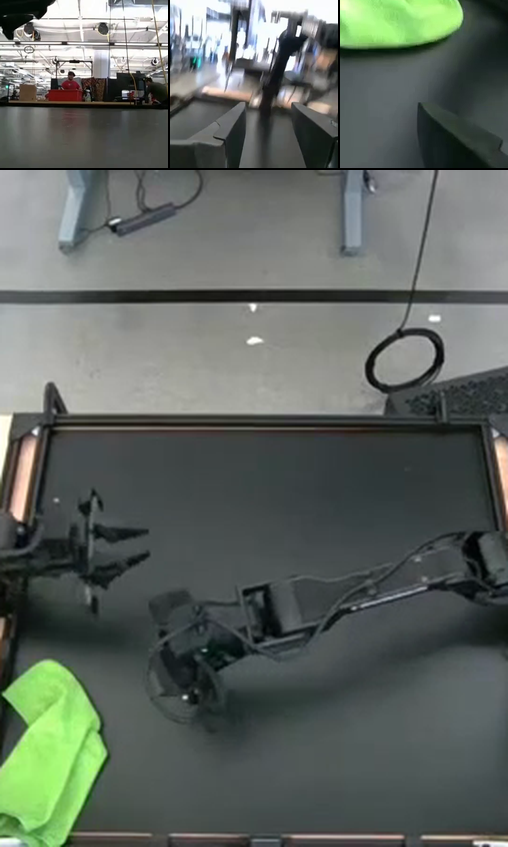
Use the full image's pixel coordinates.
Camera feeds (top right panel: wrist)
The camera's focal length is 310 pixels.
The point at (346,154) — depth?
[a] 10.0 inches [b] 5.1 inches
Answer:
[a]
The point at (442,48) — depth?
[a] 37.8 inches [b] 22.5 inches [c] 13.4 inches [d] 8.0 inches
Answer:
[c]
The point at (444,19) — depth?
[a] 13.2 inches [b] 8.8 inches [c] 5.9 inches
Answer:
[a]
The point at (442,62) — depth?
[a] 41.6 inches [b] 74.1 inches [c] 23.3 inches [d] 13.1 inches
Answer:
[d]
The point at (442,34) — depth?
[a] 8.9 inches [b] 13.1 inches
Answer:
[b]
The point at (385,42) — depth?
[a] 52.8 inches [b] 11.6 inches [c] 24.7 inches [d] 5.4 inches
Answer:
[b]
